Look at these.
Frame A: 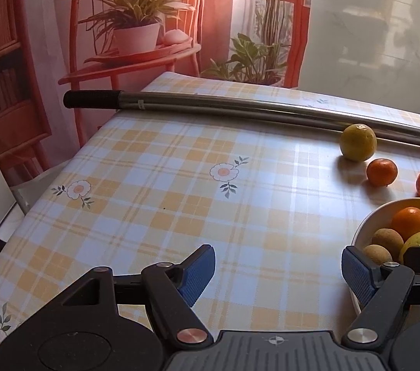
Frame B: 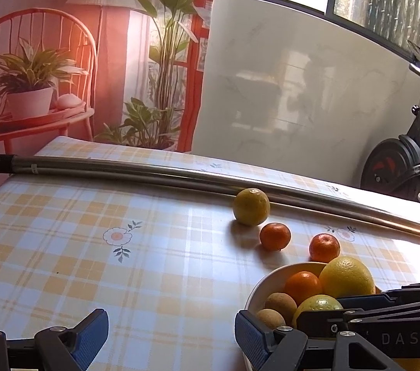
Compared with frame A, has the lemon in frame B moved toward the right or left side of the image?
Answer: left
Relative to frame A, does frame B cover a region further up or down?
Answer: up
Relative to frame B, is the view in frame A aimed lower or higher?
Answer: lower
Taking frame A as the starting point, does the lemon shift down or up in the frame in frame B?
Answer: down
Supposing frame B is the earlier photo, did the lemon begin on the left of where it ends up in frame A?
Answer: yes
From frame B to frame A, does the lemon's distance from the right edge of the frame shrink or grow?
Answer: shrink
